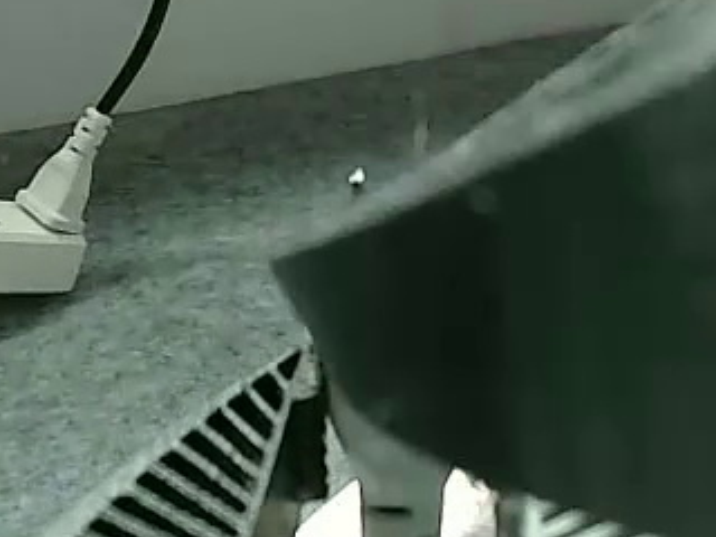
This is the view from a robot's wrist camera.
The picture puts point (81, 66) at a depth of 17in.
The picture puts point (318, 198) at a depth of 15in.
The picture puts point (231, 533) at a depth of 4in.
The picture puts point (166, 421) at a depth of 11in.
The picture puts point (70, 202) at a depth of 13in.
